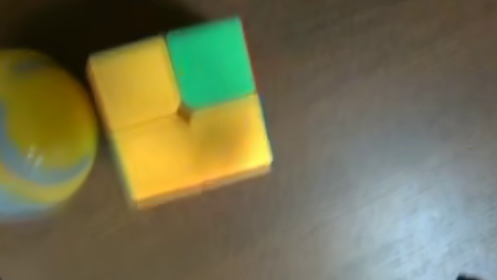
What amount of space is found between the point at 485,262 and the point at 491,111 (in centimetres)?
7.6

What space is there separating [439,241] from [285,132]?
9.6cm

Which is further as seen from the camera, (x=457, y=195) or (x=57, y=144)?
(x=457, y=195)

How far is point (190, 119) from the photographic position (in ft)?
0.449

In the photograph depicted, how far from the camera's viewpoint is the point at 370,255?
0.213 metres

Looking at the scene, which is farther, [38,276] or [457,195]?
[457,195]

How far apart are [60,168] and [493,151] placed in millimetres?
195

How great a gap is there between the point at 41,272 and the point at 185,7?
0.437 feet

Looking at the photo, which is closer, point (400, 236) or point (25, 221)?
point (25, 221)

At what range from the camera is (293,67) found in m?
0.192

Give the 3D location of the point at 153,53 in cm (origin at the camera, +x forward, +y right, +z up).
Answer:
(13.3, -3.0, 2.7)

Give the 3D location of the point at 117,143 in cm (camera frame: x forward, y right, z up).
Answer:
(13.4, -4.2, -0.1)

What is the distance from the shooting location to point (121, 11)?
175mm

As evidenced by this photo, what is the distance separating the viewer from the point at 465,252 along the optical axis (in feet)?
0.726

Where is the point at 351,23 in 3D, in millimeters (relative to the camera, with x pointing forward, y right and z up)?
(193, 44, 51)

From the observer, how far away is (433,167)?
0.211 m

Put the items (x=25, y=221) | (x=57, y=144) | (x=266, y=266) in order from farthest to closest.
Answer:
(x=266, y=266) → (x=25, y=221) → (x=57, y=144)

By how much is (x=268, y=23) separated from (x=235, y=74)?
0.059 metres

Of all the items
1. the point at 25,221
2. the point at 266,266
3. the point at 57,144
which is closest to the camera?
the point at 57,144

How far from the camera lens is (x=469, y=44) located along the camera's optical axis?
0.204 m

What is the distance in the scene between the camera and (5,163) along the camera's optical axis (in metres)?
0.123

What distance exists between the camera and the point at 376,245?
213mm

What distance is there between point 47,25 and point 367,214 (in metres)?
0.165
